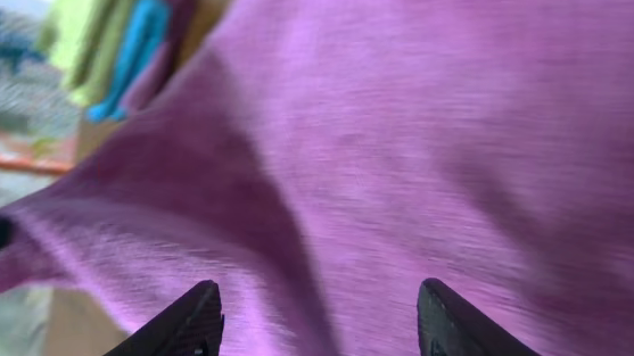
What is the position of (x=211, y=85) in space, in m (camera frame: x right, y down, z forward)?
(-0.076, -0.066, 0.262)

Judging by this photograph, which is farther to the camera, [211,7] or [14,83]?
[14,83]

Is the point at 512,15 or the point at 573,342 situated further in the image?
the point at 512,15

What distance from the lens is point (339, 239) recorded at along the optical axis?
17.9 centimetres

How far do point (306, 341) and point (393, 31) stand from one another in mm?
147

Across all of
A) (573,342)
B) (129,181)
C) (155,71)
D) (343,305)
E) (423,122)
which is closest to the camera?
(573,342)

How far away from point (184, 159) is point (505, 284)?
19.3 cm

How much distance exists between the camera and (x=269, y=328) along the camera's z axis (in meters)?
0.168

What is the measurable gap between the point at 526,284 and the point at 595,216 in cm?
2.9

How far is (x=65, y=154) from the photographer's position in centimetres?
96.1

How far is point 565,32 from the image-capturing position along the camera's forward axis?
117 millimetres

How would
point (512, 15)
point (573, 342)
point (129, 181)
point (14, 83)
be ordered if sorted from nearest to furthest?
point (573, 342) < point (512, 15) < point (129, 181) < point (14, 83)

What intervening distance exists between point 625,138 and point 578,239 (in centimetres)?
3.1

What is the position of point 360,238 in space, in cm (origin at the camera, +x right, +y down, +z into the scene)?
(2.0, 2.8, 17.0)

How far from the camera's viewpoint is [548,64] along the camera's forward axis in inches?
4.71

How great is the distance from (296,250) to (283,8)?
0.158m

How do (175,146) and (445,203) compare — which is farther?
(175,146)

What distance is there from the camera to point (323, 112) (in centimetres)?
20.0

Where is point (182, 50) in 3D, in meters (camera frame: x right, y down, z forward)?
(-0.136, -0.129, 0.370)

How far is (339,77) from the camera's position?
19.4 centimetres

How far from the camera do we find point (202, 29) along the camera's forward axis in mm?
343

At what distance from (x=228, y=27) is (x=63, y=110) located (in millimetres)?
873

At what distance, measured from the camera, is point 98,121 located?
38.9 cm
